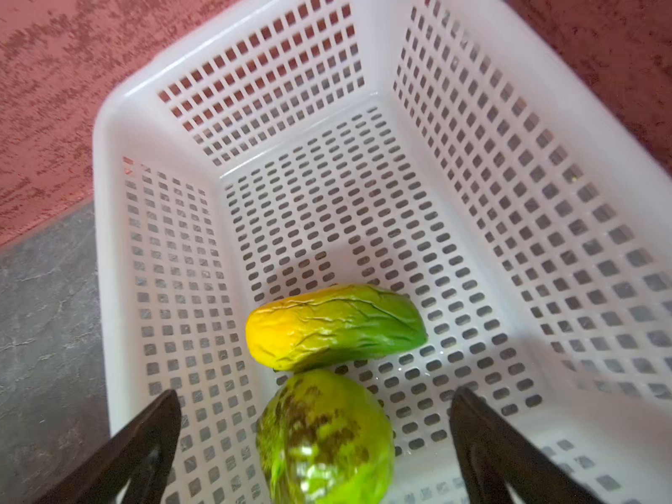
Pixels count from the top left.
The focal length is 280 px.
<question>Along the approach vector, what's the offset from the TCP to the green fruit?
1) 0.023 meters 2) 0.048 meters 3) 0.011 meters 4) 0.098 meters</question>
<answer>1)</answer>
<question>How far to the left or right of where the gripper is pointing is the green fruit?</question>
<answer>Right by 0.007 meters.</answer>
<question>Up or down relative to the camera picture to get the arm pointing at the green fruit?
1) down 2) up</question>
<answer>1)</answer>
